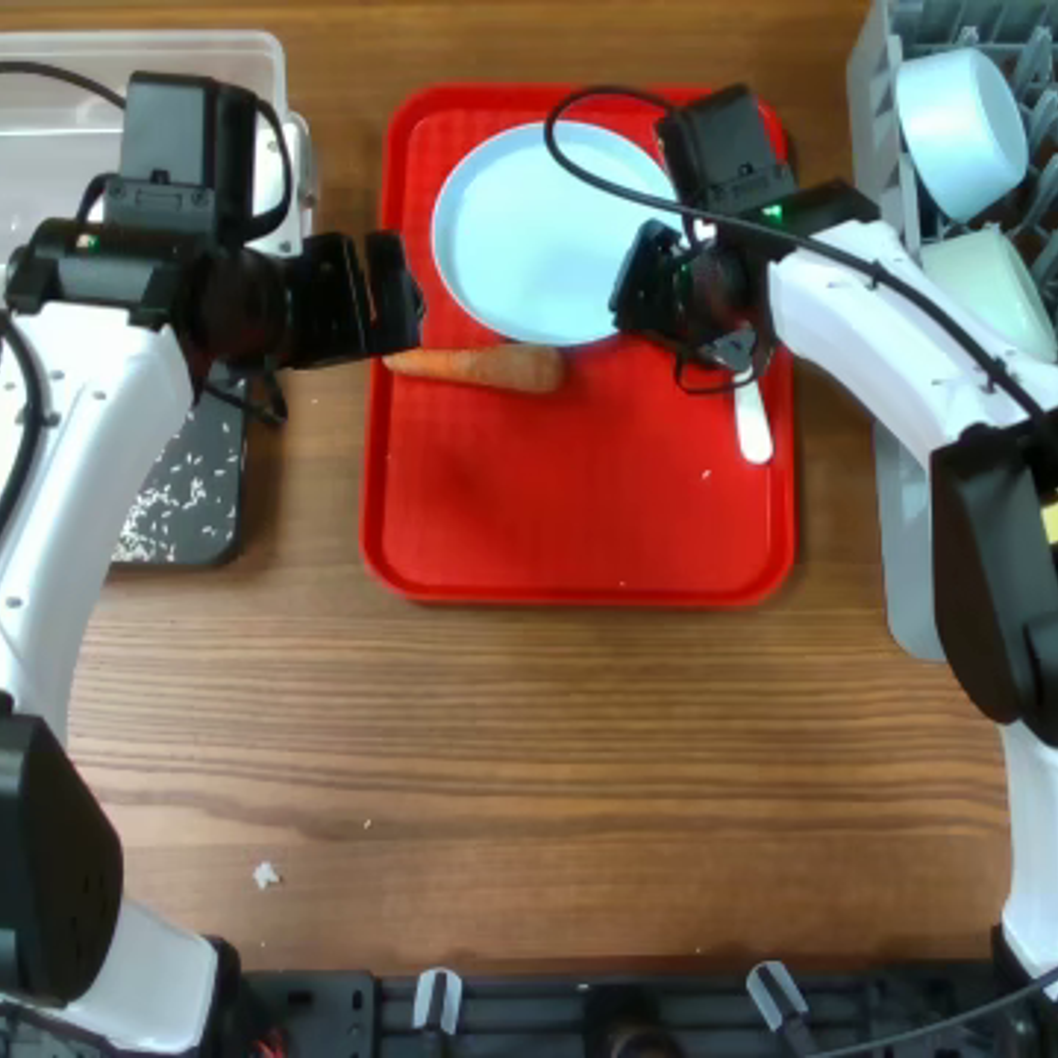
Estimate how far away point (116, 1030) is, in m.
0.612
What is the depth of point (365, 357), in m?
0.716
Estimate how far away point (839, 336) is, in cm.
63.6
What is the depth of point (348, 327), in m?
0.711
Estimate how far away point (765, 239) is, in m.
0.671
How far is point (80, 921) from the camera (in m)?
0.463
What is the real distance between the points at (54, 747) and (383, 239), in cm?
38.3
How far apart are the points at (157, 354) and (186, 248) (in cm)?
5.2
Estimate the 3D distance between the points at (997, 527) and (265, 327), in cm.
36.4
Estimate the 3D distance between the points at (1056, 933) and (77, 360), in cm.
51.5
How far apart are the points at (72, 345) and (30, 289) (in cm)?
3.7
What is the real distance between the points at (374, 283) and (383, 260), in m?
0.015
